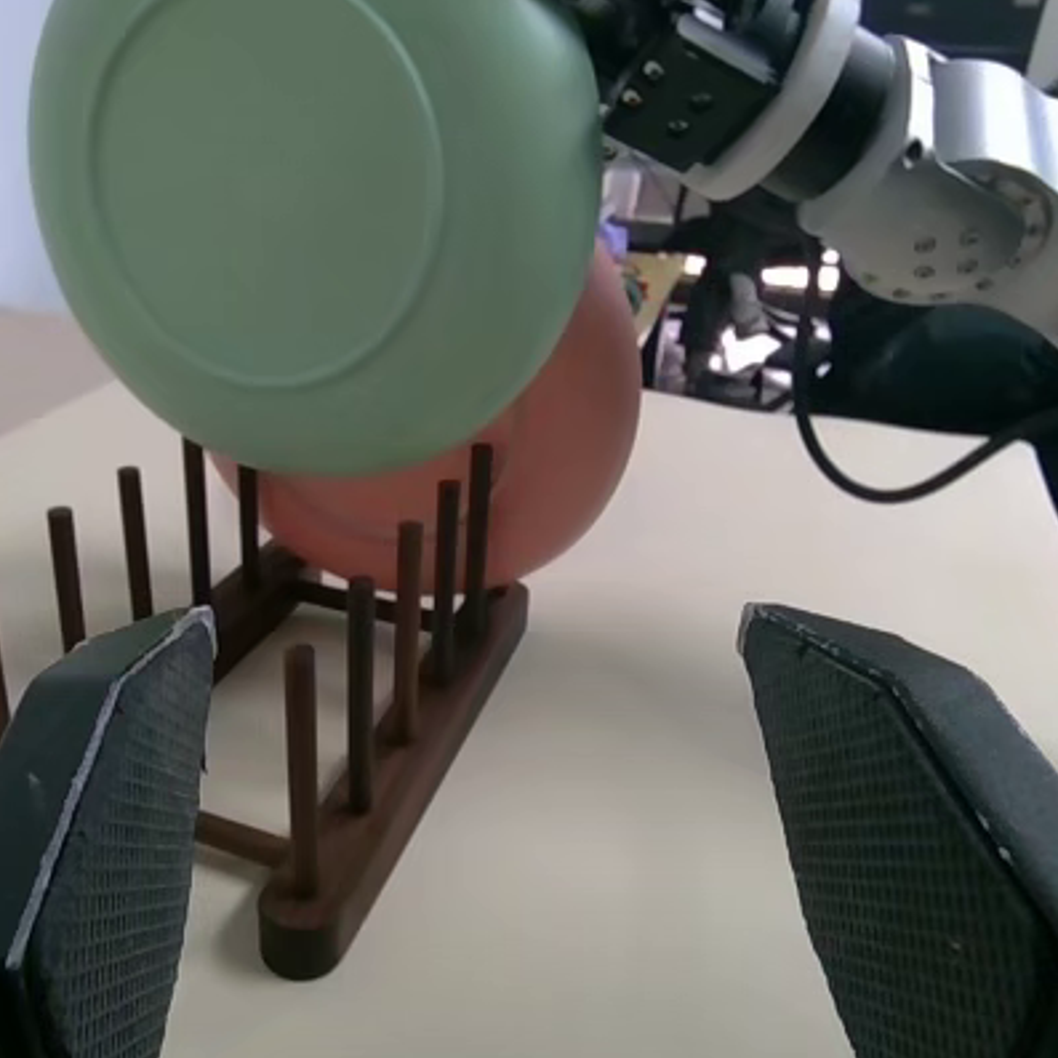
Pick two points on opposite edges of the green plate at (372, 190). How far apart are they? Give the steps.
Actual span ≈ 15.6 cm
Endpoints: (35, 190), (598, 190)
Apparent span = 598 − 35 = 563 px
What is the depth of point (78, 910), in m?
0.07
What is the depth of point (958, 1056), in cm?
6.6
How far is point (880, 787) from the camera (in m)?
0.08
